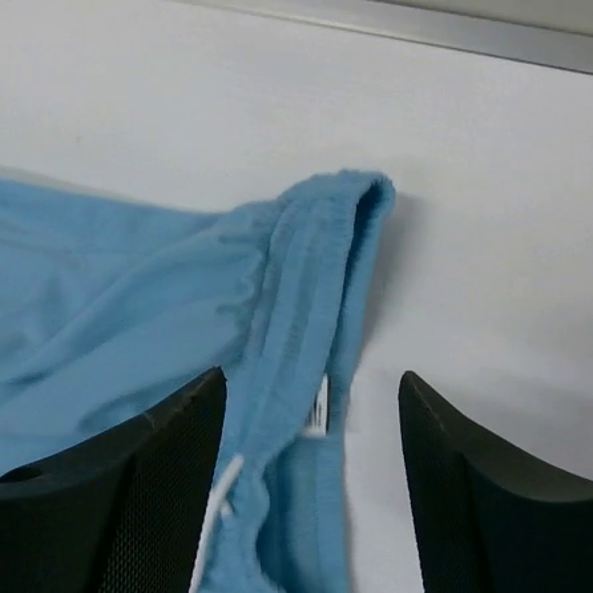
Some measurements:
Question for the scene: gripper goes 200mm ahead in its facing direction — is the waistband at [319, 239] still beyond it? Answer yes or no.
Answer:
No.
